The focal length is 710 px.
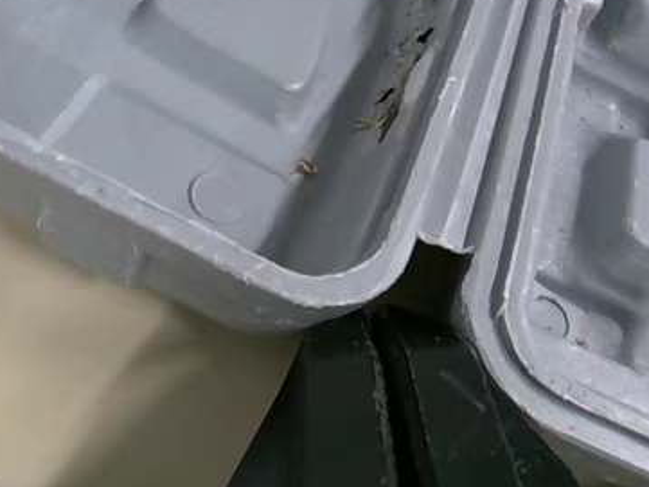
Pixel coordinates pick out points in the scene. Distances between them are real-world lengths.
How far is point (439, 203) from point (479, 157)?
11 mm

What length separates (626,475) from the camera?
0.078 metres

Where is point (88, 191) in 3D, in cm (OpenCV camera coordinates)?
(-2.3, -0.5, 7.0)

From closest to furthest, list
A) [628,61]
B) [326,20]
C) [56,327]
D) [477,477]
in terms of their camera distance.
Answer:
[477,477], [56,327], [326,20], [628,61]

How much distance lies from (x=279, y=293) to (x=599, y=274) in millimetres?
63

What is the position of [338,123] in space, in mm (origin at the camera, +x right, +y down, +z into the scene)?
(2, -19, 111)

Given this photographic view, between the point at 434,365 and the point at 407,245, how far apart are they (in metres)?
0.015

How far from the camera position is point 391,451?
0.201ft

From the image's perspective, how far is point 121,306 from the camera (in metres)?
0.092

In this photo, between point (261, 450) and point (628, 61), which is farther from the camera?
point (628, 61)

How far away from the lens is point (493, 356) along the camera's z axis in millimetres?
77

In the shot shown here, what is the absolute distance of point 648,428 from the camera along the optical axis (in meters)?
0.079

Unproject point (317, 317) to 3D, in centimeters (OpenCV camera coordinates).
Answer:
(-0.1, 0.8, 7.5)

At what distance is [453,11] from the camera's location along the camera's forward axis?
109 mm

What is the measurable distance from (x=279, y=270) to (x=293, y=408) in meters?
0.014

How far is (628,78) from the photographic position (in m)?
0.146

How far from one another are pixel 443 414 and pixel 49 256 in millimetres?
56

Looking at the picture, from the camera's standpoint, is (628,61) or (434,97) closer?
(434,97)

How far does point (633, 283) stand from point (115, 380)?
7.9cm

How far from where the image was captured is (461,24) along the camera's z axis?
10.3 cm

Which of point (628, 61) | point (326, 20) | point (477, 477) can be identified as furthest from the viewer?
point (628, 61)

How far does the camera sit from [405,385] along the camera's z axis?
0.224 ft

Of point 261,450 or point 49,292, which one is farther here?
point 49,292
